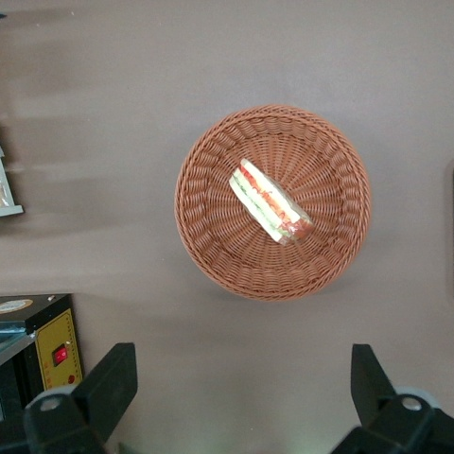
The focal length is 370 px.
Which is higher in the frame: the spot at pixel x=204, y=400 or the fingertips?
the fingertips
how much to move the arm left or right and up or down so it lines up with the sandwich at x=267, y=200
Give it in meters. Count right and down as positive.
[0.005, -0.038]
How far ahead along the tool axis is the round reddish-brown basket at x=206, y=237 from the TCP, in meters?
0.427
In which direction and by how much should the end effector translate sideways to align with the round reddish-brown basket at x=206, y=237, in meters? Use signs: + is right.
-0.093
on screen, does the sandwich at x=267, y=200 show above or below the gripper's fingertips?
above
